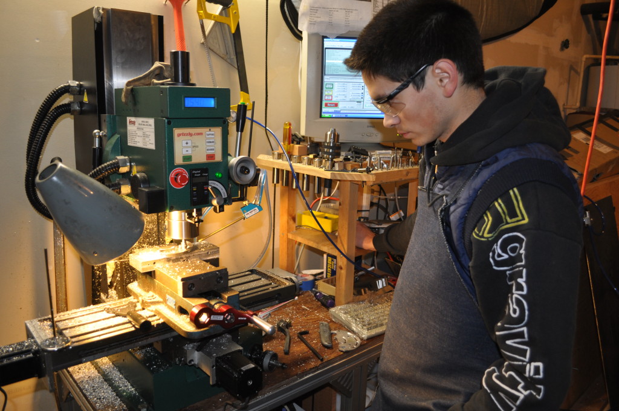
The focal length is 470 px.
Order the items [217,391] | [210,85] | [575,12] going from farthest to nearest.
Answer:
1. [575,12]
2. [210,85]
3. [217,391]

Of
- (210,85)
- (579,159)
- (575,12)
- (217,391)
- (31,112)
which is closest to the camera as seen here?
(217,391)

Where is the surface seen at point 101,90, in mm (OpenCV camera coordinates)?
(-570, -316, 1289)

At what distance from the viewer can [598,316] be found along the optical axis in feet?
7.45

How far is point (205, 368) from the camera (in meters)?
1.11

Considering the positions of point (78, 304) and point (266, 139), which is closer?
point (78, 304)

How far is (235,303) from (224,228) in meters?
0.78

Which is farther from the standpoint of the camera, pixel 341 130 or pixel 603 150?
pixel 603 150

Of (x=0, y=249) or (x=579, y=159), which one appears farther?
(x=579, y=159)

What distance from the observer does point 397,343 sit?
3.83ft

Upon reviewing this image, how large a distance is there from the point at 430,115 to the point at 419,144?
96 mm

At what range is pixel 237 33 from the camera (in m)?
1.78

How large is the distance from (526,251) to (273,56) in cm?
145

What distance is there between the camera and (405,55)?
96cm

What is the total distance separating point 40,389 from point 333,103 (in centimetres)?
148

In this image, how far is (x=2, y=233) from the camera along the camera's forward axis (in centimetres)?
148

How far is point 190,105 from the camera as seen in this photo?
1.04 metres

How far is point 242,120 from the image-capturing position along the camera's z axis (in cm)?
121

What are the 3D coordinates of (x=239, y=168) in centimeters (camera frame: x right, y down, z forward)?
(-17, -9, 113)

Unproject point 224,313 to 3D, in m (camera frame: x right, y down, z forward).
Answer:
(-0.19, 0.24, 1.03)

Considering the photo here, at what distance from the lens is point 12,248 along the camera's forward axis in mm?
1505

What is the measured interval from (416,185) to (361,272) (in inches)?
16.8

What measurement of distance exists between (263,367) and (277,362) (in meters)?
0.04
